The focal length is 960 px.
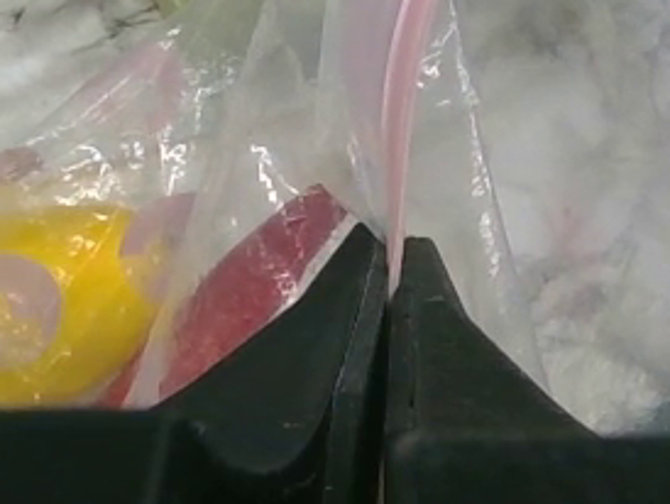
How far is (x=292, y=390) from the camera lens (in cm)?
8.7

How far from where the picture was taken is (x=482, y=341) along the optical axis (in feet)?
0.325

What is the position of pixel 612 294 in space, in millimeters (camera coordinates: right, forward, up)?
(143, 487, -22)

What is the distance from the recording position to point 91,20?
1.313 ft

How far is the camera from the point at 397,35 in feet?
0.459

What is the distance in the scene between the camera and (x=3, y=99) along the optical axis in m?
0.374

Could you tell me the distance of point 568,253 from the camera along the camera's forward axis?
481 millimetres

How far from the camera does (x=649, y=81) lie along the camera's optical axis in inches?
21.74

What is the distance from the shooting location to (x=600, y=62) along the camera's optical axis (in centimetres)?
53.6

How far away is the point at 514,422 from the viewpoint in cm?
7.8

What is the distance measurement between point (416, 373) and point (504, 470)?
5.7cm

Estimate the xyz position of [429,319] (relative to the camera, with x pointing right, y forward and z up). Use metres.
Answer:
(0.010, 0.104, -0.007)

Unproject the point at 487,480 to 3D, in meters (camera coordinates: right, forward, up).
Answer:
(0.005, 0.033, -0.008)

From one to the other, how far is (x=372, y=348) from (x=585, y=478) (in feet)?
0.220
